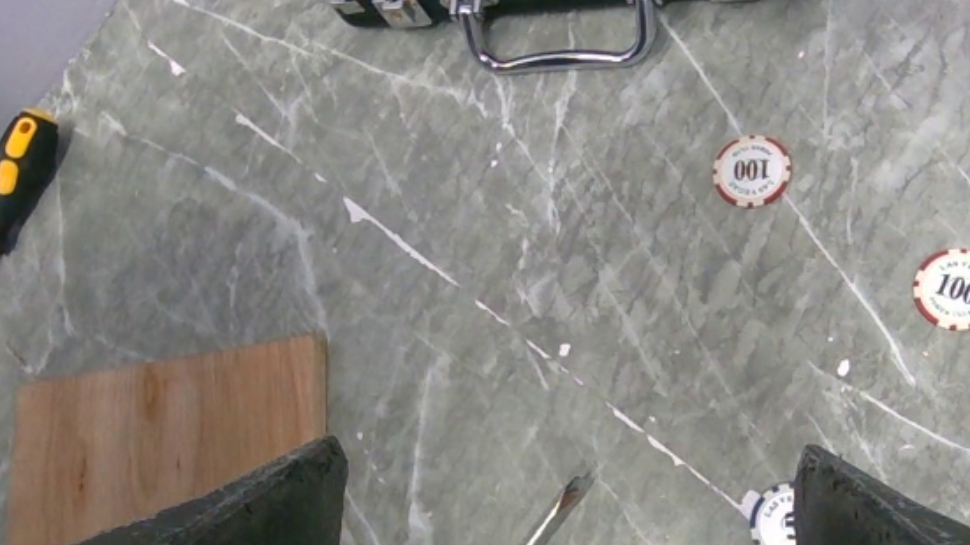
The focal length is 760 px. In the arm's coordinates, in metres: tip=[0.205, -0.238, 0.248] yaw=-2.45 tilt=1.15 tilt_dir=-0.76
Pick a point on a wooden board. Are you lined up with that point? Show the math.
Wooden board: pixel (143, 433)
Where the gripper would land, going straight down: (707, 520)
Gap right in the picture ≈ -0.336 m
Gap up in the picture ≈ 0.051 m
Picture right, in the arm's axes = (cos(yaw), sin(yaw)) = (cos(-2.45), sin(-2.45)) = (-0.770, -0.638)
Picture up, in the arm's axes = (-sin(yaw), cos(yaw)) = (0.638, -0.770)
Move = gap right × picture right + gap up × picture up = -0.336 × (-0.770, -0.638) + 0.051 × (0.638, -0.770) = (0.291, 0.175) m
New position = tip + move = (0.205, -0.238) + (0.291, 0.175) = (0.496, -0.063) m
Length of the move = √(0.291² + 0.175²) = 0.340 m
Lined up (within 0.02 m)? 0.340 ≥ 0.02, so no
